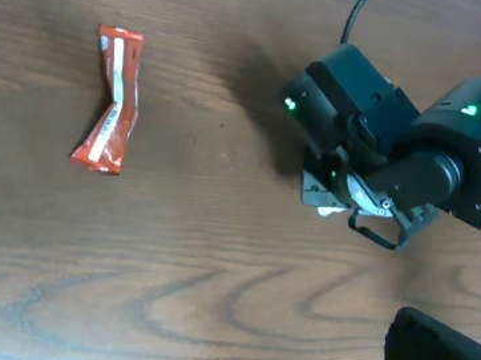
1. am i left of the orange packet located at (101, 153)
No.
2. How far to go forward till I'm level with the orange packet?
Estimated 327 mm.
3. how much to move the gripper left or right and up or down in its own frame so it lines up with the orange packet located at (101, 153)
Move the gripper 79 mm to the left and 95 mm down.
